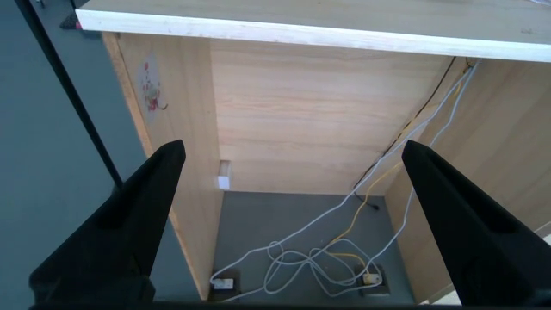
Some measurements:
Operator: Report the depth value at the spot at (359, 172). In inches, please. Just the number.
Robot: 47.9
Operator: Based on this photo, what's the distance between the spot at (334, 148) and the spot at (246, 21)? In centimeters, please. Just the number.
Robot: 90.0
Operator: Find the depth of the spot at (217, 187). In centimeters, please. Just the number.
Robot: 108.3
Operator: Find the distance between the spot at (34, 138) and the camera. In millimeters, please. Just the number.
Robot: 1277
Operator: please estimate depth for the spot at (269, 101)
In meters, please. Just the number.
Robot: 0.940
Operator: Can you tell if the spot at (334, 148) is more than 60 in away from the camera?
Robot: no
